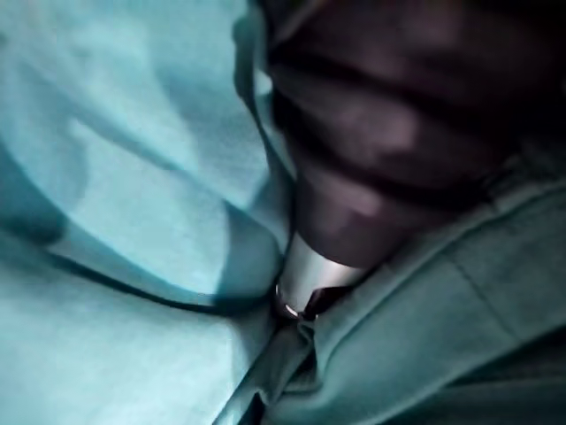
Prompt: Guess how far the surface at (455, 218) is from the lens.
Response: 6.3 cm

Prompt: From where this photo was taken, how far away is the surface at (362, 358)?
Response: 7.5 cm

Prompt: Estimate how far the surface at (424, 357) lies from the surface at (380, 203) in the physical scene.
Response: 4.1 cm

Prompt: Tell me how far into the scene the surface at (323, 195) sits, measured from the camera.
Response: 6.7 cm

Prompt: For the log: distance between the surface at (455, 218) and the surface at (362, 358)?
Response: 4.5 cm

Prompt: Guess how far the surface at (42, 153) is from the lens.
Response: 7.0 cm

